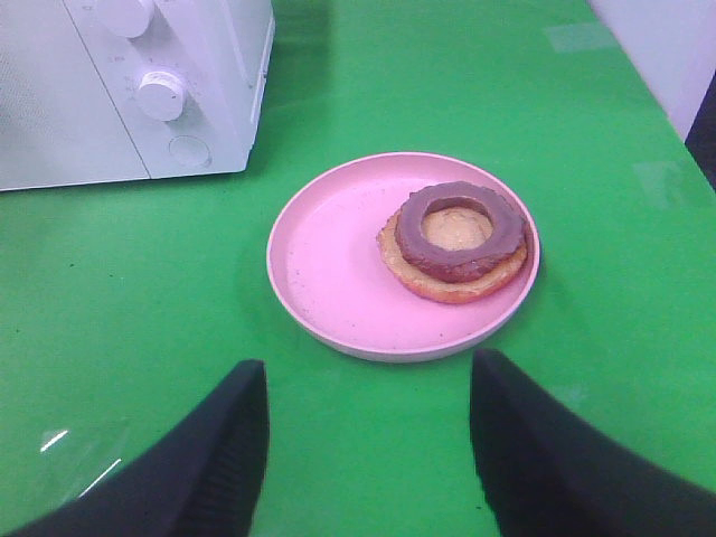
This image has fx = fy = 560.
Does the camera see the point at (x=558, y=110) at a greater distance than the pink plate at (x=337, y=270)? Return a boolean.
true
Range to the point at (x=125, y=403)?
~40.9 cm
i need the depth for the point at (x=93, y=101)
~46.3 cm
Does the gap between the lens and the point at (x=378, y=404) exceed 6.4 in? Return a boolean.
true
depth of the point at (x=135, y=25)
~39.6 cm
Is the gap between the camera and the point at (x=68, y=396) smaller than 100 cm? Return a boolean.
true
